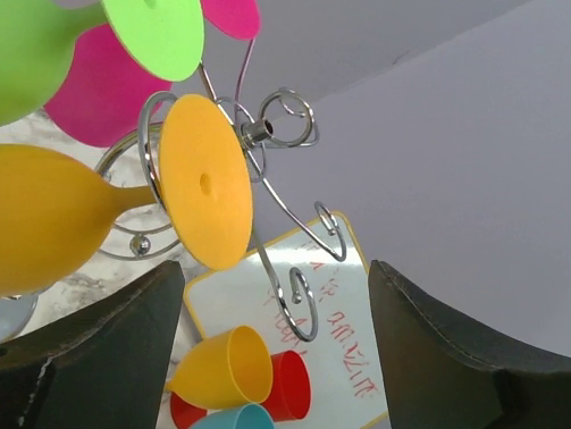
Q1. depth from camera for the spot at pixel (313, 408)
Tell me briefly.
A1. It's about 0.699 meters away.

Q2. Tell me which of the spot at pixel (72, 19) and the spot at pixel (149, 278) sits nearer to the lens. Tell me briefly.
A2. The spot at pixel (149, 278), I think.

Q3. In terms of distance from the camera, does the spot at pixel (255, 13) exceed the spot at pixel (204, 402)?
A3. Nope.

